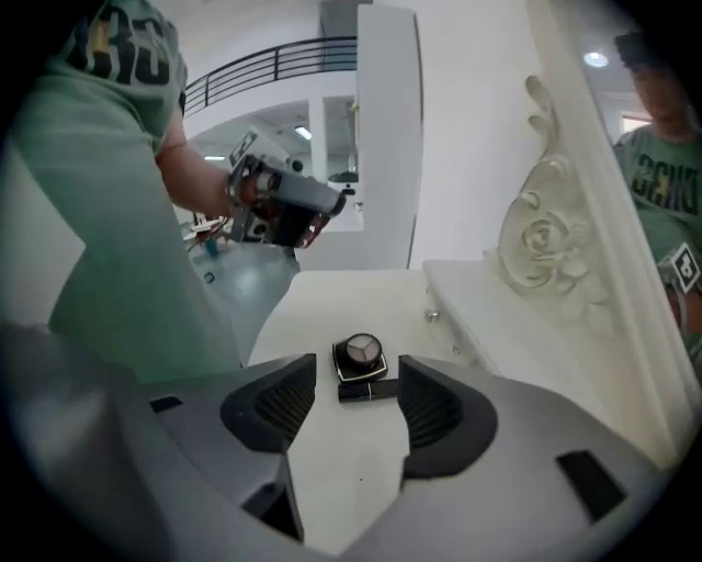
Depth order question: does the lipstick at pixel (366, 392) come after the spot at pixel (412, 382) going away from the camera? Yes
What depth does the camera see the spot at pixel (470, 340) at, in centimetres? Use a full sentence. From where the picture was taken, the spot at pixel (470, 340) is about 14.6cm away.
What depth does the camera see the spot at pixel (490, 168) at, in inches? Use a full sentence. From the viewpoint of this photo, the spot at pixel (490, 168) is 8.8in away.
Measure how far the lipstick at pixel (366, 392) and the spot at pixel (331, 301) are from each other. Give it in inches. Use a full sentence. Measured point to point, the lipstick at pixel (366, 392) and the spot at pixel (331, 301) are 7.7in apart.
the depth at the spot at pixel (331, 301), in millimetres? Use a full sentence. The depth of the spot at pixel (331, 301) is 337mm.
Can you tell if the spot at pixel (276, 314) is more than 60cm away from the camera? No
